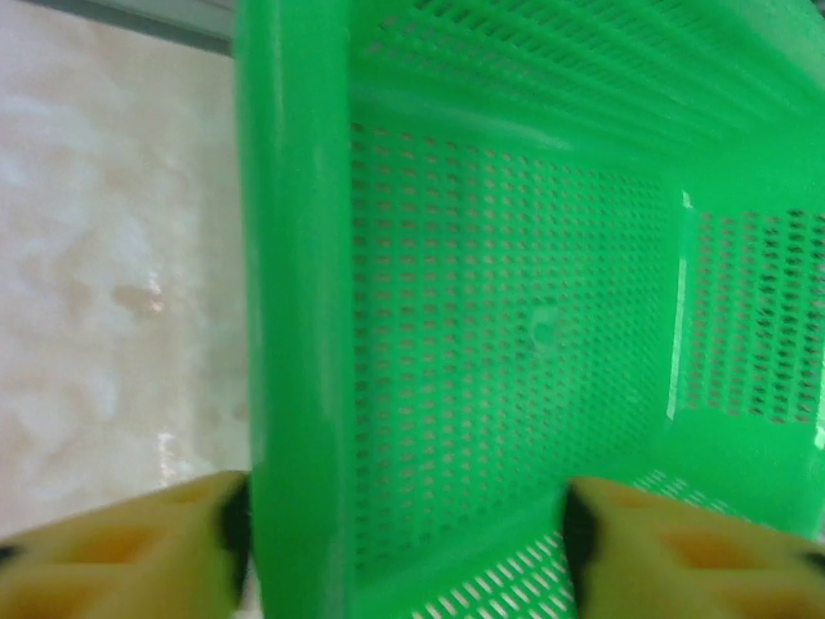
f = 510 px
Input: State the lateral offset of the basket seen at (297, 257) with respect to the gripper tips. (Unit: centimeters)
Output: Left 1.5 centimeters.
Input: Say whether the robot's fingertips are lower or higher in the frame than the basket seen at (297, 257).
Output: Lower.
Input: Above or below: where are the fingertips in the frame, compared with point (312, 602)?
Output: Above.
